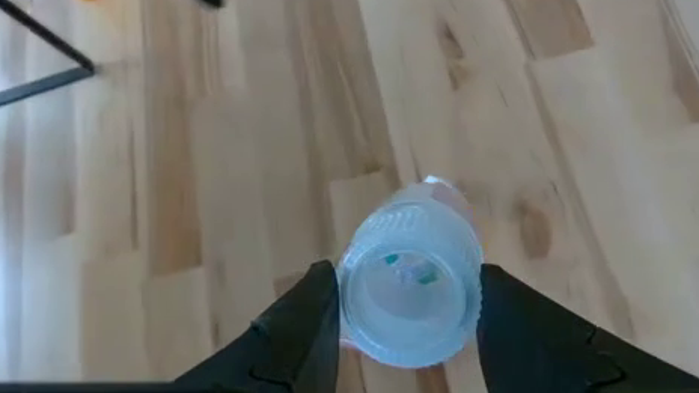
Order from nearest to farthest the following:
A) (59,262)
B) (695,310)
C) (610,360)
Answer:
(610,360) < (695,310) < (59,262)

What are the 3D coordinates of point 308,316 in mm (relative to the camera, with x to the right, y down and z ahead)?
(-7, 19, 77)

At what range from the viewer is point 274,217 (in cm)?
30.8

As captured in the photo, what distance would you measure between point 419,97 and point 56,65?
288mm

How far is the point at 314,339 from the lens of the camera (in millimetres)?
70

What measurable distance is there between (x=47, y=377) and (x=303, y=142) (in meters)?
0.22

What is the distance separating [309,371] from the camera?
0.07 meters

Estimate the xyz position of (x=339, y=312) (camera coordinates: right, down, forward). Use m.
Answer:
(-0.002, 0.024, 0.099)

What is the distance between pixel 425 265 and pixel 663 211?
215mm

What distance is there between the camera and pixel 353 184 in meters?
0.30

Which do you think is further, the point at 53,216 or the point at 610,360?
the point at 53,216

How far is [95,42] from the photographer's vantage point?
38.6cm

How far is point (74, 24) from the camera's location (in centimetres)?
39.7

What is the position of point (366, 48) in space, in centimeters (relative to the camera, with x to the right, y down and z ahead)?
(1.2, -9.8, 32.6)

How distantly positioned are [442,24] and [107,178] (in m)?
0.25

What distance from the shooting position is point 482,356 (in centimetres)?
9.5

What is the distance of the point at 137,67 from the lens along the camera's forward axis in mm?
369

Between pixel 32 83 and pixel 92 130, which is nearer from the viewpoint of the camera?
pixel 92 130

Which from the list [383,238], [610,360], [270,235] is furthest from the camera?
[270,235]

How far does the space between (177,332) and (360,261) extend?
23.9cm

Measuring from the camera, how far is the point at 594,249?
25.8cm

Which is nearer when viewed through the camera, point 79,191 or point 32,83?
point 79,191

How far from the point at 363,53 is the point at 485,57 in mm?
79
